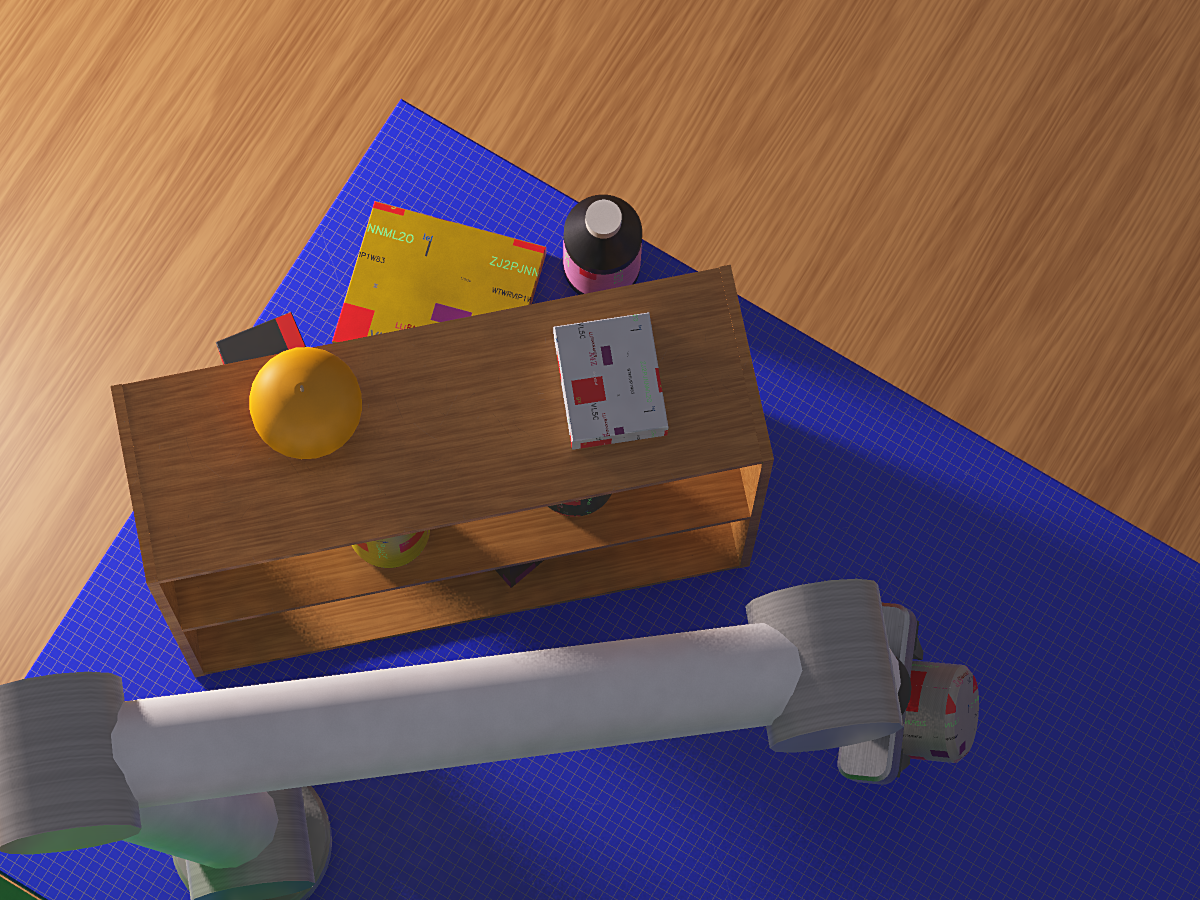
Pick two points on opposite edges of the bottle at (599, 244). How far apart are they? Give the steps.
Actual size: about 6.5 cm
Edges: (564, 244), (641, 244)
Apparent size = 641 - 564 = 77 px
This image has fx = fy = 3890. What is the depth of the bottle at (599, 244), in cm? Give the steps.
Distance = focal length * actual size / apparent size = 3890 * 6.5 / 77 = 328.4 cm
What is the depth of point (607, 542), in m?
3.12
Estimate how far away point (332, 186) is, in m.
4.17
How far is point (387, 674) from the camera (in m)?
2.80
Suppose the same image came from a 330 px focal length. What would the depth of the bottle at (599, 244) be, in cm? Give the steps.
Distance = focal length * actual size / apparent size = 330 * 6.5 / 77 = 27.9 cm
